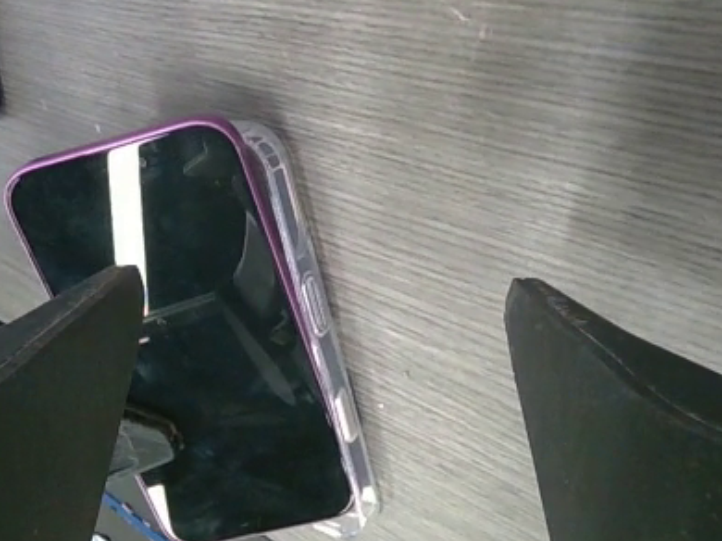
How much further from the camera does the spot at pixel [289, 508] appear to be than the spot at pixel [565, 421] (millimeters)? Say it as you would aloud.

one hundred thirty-four millimetres

Between the spot at pixel [495, 399] and the spot at pixel [674, 71], how far is it (millimeters)? Say it as you would aloud.

one hundred two millimetres

Find the distance between the spot at pixel [674, 71] and the camera. Answer in millimeters. Say it as you would aloud.

one hundred thirty-eight millimetres

What's the camera depth reading for the spot at pixel [184, 358] (millimeters)? Say it as you would aloud.

two hundred twenty-five millimetres

How long would a straight line from the spot at pixel [661, 291] to the spot at pixel [565, 421] be (millimeters)? Say it as you would aloud.

fifty-nine millimetres

What's the as-the-crow-flies distance from the spot at pixel [528, 514] to the spot at pixel [184, 358] (millimeters)? Say it as you would aloud.

one hundred twelve millimetres

